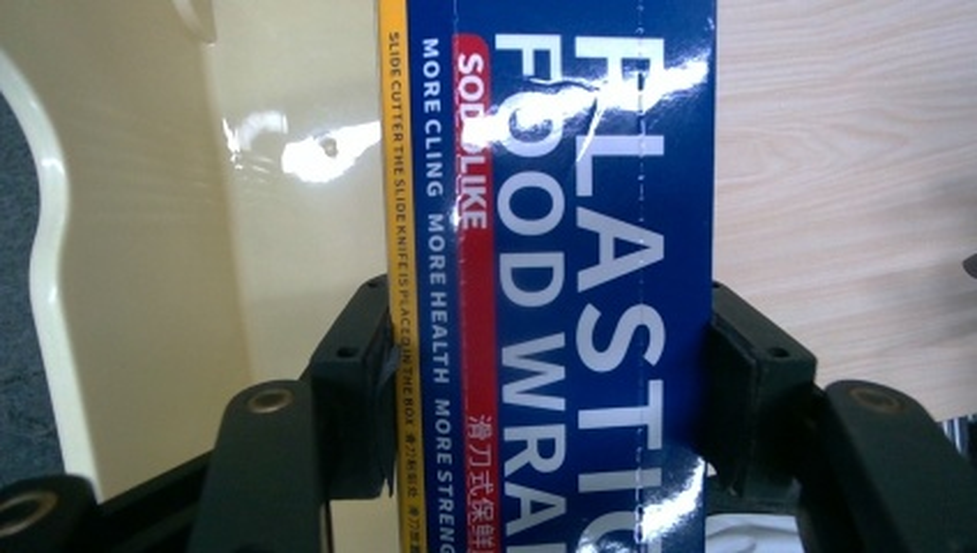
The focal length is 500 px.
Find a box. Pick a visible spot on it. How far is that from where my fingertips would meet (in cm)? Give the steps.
Where the fingertips would meet: at (531, 310), depth ≈ 11.4 cm
Box: at (551, 95), depth ≈ 7.9 cm
Ahead = object depth − fingertip depth = 7.9 − 11.4 = -3.5 cm
Right of the fingertips ≈ 0.0 cm
Down from the fingertips ≈ -3.6 cm
Distance = √(ahead² + right² + down²) = √((-3.5)² + 0.0² + (-3.6)²) = 5.0 cm
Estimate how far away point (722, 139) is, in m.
0.367
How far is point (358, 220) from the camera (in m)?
0.336
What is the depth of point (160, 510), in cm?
6.4
